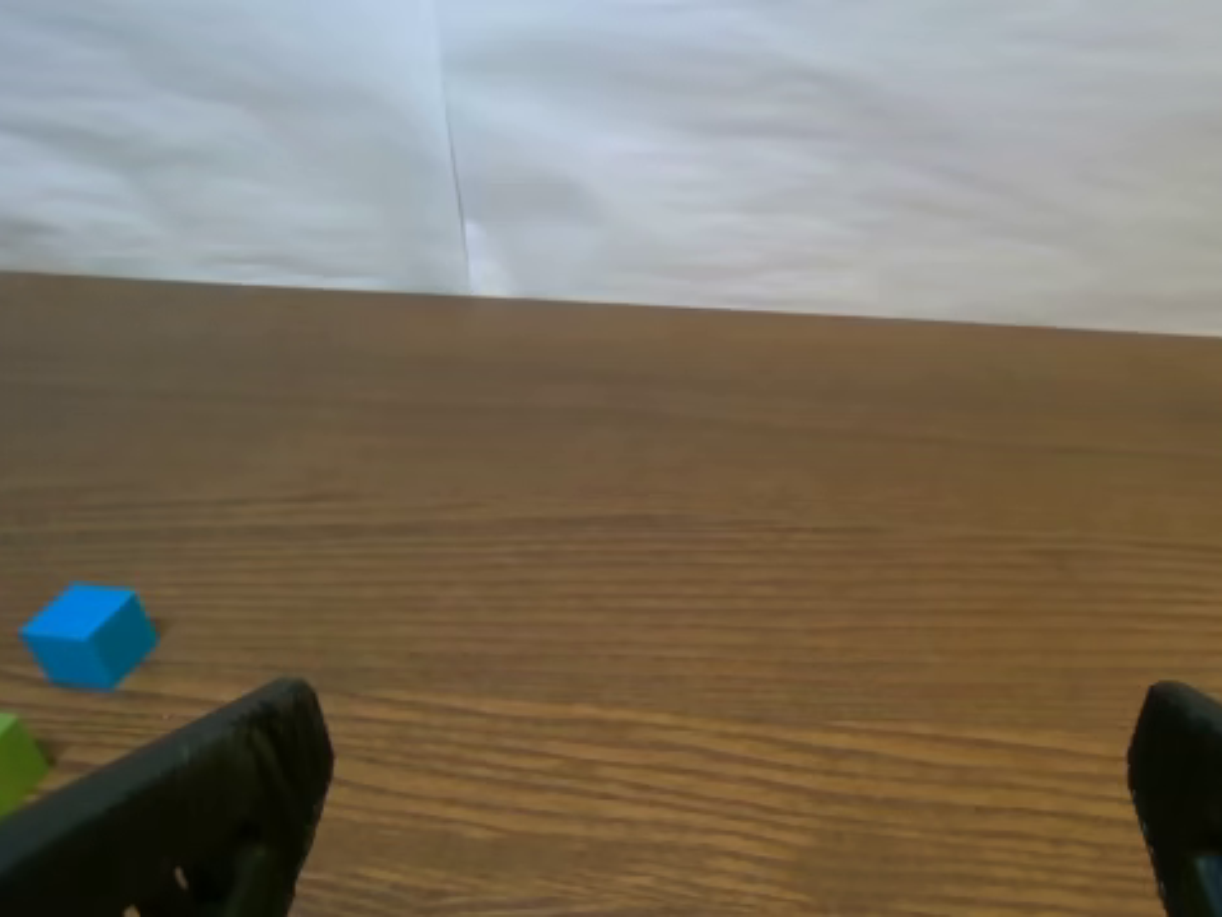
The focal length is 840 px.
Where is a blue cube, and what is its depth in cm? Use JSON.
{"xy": [87, 635], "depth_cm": 30.3}
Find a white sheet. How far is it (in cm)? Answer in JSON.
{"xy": [166, 138], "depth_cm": 59.5}
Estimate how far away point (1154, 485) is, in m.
0.451
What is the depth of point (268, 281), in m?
0.652
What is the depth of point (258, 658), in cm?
32.9
